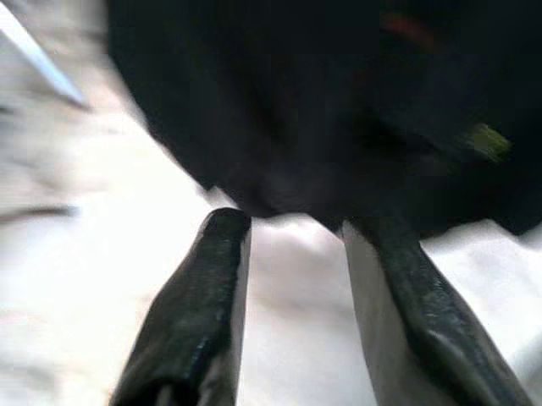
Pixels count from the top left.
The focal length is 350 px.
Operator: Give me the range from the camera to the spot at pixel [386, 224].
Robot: 8 centimetres
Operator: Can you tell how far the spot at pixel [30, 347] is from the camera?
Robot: 76 centimetres
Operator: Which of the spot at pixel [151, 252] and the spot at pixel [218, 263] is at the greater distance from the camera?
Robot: the spot at pixel [151, 252]
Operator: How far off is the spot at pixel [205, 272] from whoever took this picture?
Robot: 6 centimetres
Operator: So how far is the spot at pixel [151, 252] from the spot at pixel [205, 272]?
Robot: 80 centimetres
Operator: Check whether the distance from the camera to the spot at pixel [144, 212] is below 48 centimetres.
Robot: no
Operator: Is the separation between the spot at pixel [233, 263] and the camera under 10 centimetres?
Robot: yes
